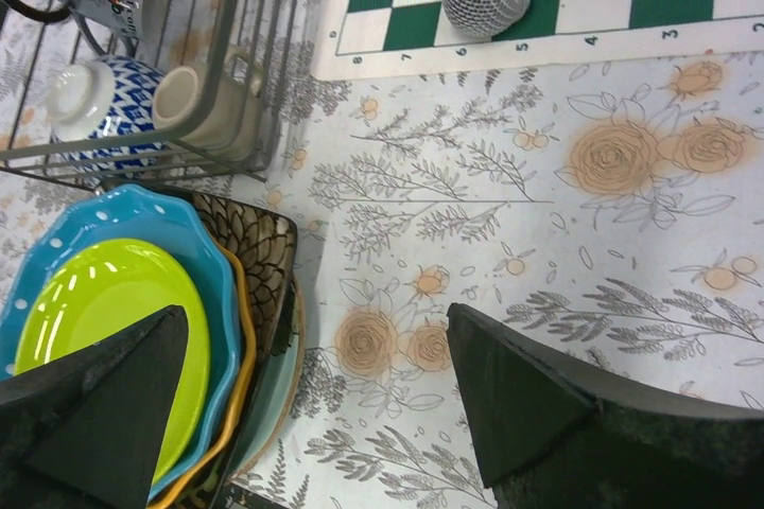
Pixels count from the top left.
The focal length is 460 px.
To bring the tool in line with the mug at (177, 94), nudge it left.
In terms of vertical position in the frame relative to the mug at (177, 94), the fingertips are further down.
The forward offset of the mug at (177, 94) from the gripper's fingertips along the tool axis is 19.4 cm.
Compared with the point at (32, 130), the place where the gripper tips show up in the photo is lower.
